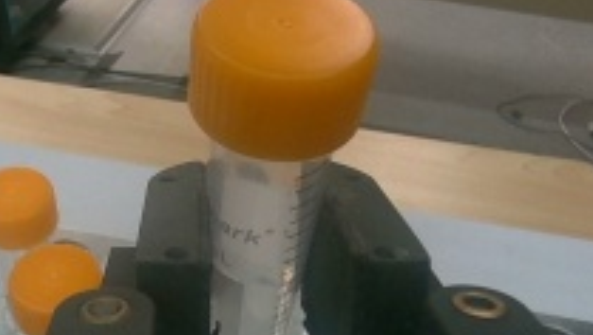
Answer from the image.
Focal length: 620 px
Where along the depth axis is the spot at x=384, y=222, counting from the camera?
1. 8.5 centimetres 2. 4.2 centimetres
1.
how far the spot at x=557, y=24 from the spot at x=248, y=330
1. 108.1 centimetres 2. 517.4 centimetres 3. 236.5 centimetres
3.
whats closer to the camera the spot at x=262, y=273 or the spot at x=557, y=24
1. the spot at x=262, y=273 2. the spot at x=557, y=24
1.
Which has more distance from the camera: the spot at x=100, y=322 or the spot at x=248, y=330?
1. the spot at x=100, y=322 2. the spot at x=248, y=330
2.
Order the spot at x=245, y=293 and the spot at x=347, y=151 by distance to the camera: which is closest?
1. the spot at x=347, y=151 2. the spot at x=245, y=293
2.
